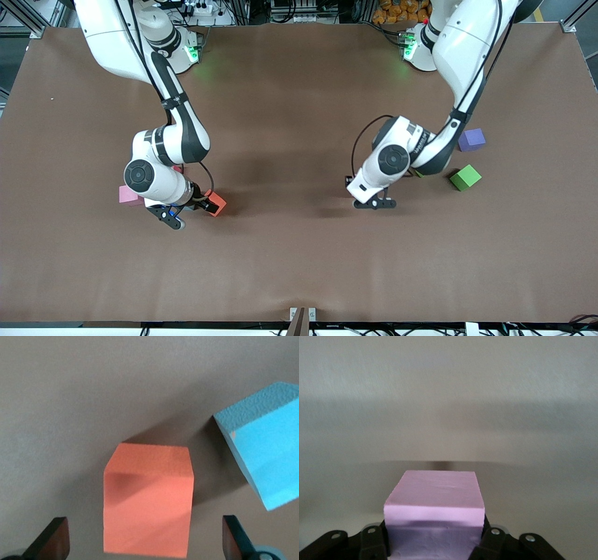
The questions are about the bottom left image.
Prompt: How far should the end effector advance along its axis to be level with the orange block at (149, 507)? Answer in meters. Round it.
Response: The orange block at (149, 507): 0.01 m.

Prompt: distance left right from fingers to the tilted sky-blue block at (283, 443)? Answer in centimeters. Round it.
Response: Something like 9 cm right.

